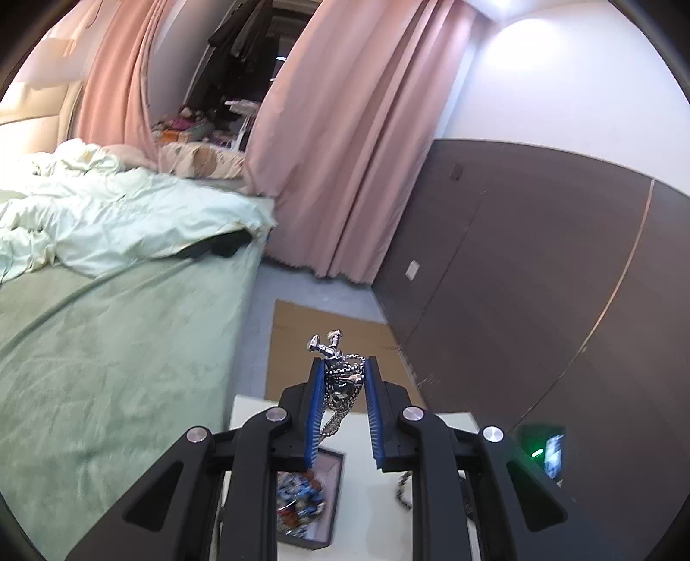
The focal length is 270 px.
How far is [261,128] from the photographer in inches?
46.49

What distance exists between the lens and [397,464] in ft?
0.214

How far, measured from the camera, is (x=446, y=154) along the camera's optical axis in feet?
4.519

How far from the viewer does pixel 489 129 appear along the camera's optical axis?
3.503 ft

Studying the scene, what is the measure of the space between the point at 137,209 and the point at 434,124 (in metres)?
1.710

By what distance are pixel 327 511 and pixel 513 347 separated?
81.1 cm

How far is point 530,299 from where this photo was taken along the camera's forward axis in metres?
0.737

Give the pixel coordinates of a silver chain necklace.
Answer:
(341, 384)

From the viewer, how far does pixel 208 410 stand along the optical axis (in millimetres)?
312

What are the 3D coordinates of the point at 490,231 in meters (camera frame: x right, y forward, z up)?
(0.614, 0.973, 0.269)

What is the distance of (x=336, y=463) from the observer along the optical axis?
0.267 meters

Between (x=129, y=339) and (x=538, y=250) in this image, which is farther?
(x=538, y=250)

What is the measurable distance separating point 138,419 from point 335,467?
260 millimetres

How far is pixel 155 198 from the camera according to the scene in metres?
0.761

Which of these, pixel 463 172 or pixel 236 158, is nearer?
pixel 463 172

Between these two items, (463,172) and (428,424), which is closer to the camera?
(428,424)

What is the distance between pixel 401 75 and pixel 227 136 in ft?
5.211

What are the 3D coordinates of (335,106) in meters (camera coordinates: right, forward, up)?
(-0.055, 1.291, 1.131)
